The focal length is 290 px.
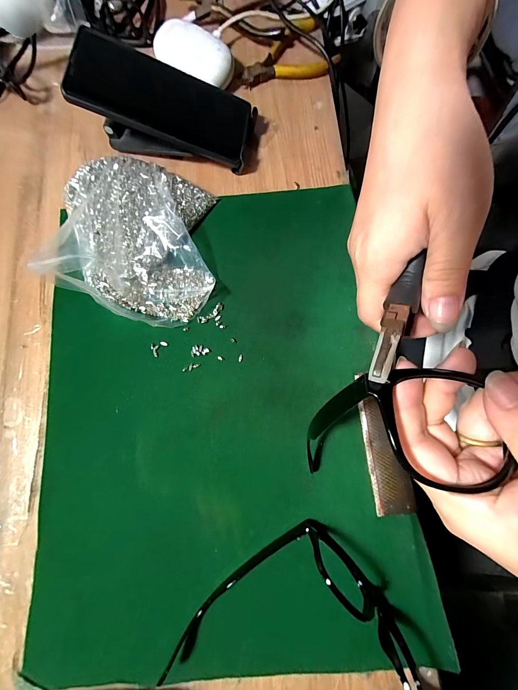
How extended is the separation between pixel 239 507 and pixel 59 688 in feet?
0.615

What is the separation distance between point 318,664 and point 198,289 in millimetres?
326

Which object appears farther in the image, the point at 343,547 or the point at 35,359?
the point at 35,359

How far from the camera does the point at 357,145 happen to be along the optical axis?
2.246 ft

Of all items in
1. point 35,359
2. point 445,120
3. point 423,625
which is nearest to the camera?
point 445,120

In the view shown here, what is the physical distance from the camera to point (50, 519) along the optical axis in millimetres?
254

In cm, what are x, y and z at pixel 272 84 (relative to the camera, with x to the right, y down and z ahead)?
(1.5, -30.5, 34.4)

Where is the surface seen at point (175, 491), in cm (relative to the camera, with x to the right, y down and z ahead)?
(-7.3, 12.8, 25.6)

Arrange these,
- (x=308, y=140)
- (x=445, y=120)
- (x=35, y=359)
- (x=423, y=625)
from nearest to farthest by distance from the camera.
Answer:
1. (x=445, y=120)
2. (x=423, y=625)
3. (x=35, y=359)
4. (x=308, y=140)

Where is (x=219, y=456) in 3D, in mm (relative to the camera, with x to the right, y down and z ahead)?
(-35, 98, 258)

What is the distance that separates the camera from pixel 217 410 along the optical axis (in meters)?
0.267

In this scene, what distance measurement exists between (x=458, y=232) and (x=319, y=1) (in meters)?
0.437

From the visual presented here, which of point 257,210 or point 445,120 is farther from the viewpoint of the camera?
point 257,210

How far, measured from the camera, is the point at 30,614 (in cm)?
24.0

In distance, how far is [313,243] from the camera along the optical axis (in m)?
0.301

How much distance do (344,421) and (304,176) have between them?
259mm

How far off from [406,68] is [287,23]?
335 mm

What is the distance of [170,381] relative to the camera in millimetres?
274

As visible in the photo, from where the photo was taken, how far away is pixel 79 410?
0.271 meters

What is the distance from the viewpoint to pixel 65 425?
10.65 inches

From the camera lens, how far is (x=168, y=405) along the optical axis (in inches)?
10.60

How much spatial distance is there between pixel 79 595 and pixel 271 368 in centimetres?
24.4
